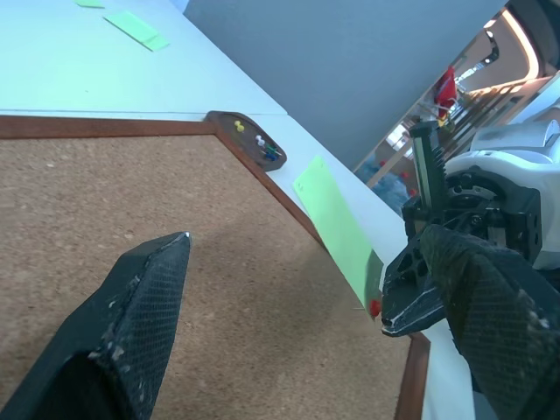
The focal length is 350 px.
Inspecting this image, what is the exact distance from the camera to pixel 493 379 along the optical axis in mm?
71

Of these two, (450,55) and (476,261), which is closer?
(476,261)

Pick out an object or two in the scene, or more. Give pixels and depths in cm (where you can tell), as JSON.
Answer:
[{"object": "yellow pushpin", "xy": [240, 127], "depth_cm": 39.9}, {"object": "darker pushpin", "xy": [271, 153], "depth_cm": 40.7}, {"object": "small red pushpin", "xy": [374, 307]}]

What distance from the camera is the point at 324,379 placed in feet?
0.647

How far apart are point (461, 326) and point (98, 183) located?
0.193 m

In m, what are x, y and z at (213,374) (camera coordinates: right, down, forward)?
(-0.031, 0.074, 0.157)

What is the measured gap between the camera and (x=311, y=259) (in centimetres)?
28.3

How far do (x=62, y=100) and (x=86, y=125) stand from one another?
5.0cm

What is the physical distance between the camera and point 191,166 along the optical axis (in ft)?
0.888

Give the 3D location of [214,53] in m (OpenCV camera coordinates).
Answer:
(-0.119, -0.291, 0.624)

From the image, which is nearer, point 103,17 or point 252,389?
point 252,389

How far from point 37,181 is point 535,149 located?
0.261 metres

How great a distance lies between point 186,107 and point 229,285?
0.833 feet

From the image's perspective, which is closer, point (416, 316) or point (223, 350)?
point (416, 316)

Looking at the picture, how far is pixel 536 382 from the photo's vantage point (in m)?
0.060

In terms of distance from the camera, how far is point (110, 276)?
0.232 feet

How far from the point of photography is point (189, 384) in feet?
0.483

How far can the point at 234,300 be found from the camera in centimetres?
19.8
